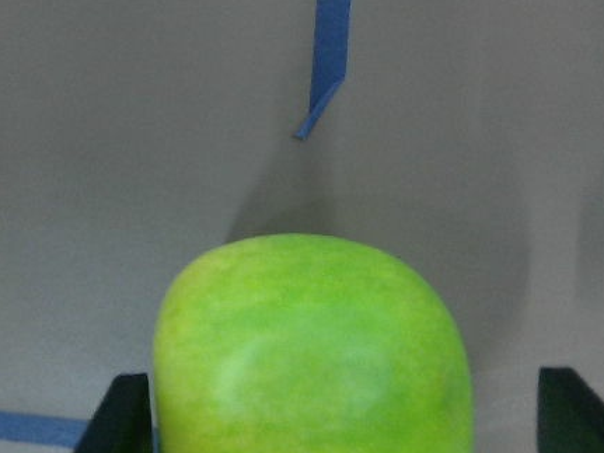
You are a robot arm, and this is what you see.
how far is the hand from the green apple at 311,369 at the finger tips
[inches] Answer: 0.4 in
